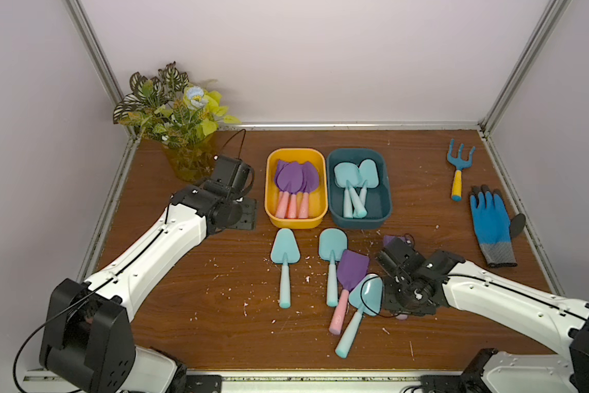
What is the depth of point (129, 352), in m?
0.456
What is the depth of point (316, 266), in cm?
92.7
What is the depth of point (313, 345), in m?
0.815
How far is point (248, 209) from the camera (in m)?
0.770
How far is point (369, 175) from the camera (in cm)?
108.0
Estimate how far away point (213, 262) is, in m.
0.941
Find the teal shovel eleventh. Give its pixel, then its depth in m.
(368, 168), 1.089 m
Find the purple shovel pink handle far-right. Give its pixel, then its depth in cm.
(308, 174), 109.0 cm
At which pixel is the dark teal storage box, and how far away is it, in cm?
(380, 204), 102.7 cm
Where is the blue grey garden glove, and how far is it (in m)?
(496, 229), 0.979 m
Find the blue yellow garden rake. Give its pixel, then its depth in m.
(459, 163), 1.127 m
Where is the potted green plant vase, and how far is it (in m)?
(186, 119), 0.990 m
